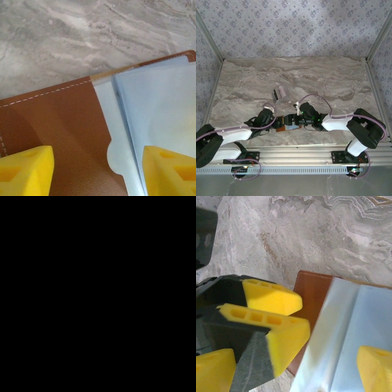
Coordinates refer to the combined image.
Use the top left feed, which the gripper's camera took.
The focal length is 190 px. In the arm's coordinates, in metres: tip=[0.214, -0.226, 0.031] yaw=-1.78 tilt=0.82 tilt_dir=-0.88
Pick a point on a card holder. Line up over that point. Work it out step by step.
Card holder: at (60, 124)
Where the gripper would land: (81, 150)
Error right in the picture ≈ -0.014 m
Error up in the picture ≈ 0.016 m
Picture right, in the arm's axes = (cos(yaw), sin(yaw)) = (cos(-1.78), sin(-1.78)) = (-0.208, -0.978)
Picture up, in the arm's axes = (-sin(yaw), cos(yaw)) = (0.978, -0.208)
Move = error right · picture right + error up · picture up = -0.014 · (-0.208, -0.978) + 0.016 · (0.978, -0.208) = (0.019, 0.010) m
Target = tip + move = (0.214, -0.226) + (0.019, 0.010) = (0.233, -0.216) m
Length of the move = √(0.019² + 0.010²) = 0.021 m
Lined up to begin with (within 0.02 m)? 0.021 ≥ 0.02, so no
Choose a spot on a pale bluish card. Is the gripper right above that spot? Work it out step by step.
Pale bluish card: at (168, 110)
Where the gripper would land: (81, 150)
Error right in the picture ≈ 0.071 m
Error up in the picture ≈ 0.024 m
Picture right, in the arm's axes = (cos(yaw), sin(yaw)) = (cos(-1.78), sin(-1.78)) = (-0.208, -0.978)
Picture up, in the arm's axes = (-sin(yaw), cos(yaw)) = (0.978, -0.208)
Move = error right · picture right + error up · picture up = 0.071 · (-0.208, -0.978) + 0.024 · (0.978, -0.208) = (0.009, -0.074) m
Target = tip + move = (0.214, -0.226) + (0.009, -0.074) = (0.223, -0.300) m
Length of the move = √(0.009² + (-0.074)²) = 0.075 m
Lined up (within 0.02 m)? 0.075 ≥ 0.02, so no
